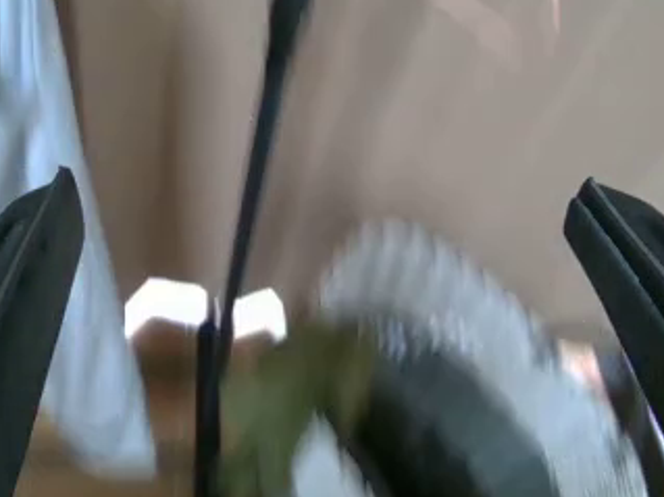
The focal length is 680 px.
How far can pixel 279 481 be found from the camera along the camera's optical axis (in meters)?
0.719

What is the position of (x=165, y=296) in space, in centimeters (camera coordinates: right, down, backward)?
(-27.7, 7.9, -110.4)

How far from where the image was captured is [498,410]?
867 mm

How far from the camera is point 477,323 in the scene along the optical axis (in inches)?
33.18

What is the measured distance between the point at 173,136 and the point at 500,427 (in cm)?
55.3

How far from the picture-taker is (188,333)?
1.126m

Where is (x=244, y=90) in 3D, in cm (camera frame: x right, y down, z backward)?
(-10.6, -19.0, -80.1)

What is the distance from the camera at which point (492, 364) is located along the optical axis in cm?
84.5

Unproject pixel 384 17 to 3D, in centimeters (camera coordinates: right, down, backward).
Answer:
(5.7, -26.1, -76.1)

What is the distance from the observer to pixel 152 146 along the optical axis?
0.850m

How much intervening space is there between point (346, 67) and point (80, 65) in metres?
0.310

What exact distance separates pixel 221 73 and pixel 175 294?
1.497ft

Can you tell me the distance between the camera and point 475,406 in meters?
0.894

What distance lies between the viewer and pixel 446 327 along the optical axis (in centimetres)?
87.6

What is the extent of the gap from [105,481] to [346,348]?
0.522 metres

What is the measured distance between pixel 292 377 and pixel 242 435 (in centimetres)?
10.5

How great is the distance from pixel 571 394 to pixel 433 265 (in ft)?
0.691

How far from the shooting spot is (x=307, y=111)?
0.852 m
